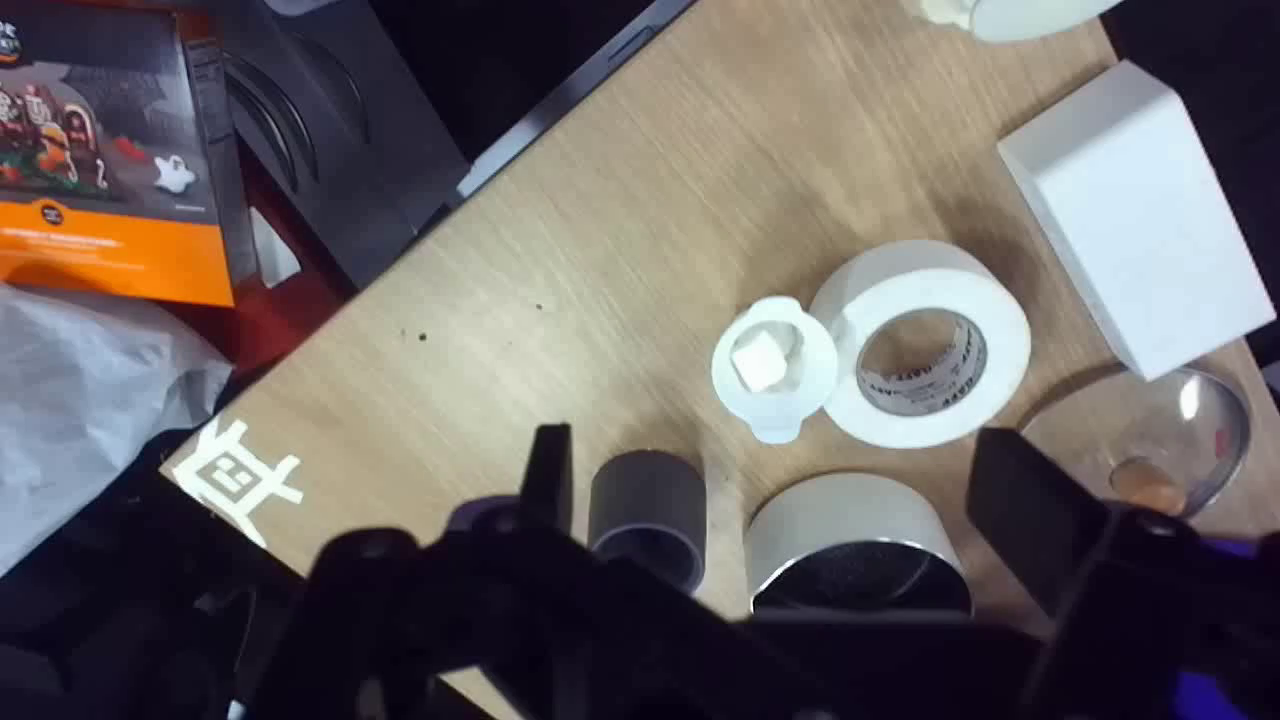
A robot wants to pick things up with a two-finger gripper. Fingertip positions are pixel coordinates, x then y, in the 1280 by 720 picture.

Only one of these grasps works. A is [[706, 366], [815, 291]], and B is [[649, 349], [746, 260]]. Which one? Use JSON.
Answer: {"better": "A", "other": "misses"}

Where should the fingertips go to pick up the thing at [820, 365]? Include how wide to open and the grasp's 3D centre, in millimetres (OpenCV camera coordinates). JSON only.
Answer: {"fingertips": [[703, 354], [838, 331]], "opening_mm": 90, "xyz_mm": [86, -14, 491]}

